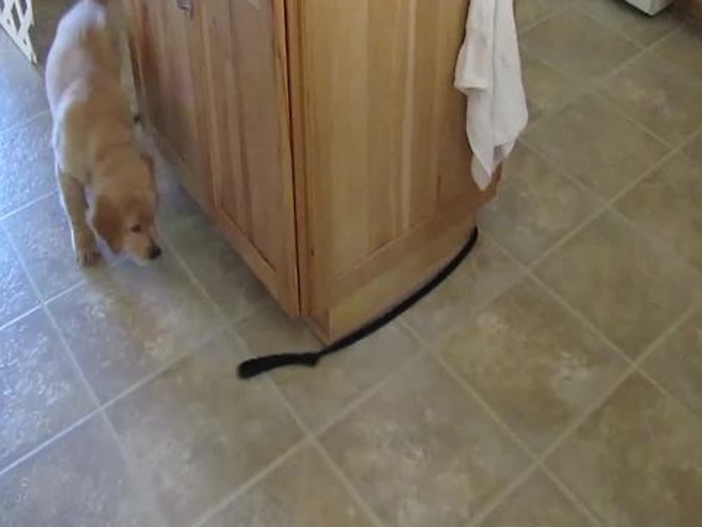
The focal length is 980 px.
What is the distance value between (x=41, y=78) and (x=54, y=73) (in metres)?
0.47

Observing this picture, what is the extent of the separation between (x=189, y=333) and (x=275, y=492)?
39cm

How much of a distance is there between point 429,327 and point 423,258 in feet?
0.45

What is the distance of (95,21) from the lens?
197 centimetres

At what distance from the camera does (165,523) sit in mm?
1612

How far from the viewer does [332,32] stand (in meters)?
1.38

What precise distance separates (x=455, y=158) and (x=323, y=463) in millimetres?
588

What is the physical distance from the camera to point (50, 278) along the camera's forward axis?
1976 millimetres

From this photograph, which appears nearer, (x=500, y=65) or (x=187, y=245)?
(x=500, y=65)

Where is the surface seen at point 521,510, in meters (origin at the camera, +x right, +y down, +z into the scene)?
(0.28, 0.41, 1.62)

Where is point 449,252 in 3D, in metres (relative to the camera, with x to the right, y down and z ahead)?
(0.20, -0.02, 1.98)

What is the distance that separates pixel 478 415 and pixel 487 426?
0.03 meters

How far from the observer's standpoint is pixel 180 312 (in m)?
1.92

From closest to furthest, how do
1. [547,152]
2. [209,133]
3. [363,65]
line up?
[363,65], [209,133], [547,152]

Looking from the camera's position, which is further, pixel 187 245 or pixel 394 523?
pixel 187 245

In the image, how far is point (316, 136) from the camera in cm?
148

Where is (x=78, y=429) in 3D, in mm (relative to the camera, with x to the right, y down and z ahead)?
(-481, 293, 1737)

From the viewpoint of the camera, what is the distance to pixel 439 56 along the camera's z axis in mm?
1582

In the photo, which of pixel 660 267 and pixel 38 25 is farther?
pixel 38 25

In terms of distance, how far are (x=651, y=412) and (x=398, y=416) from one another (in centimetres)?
46

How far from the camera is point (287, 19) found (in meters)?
1.33

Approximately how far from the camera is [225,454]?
170 cm

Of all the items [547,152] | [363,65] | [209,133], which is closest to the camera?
[363,65]
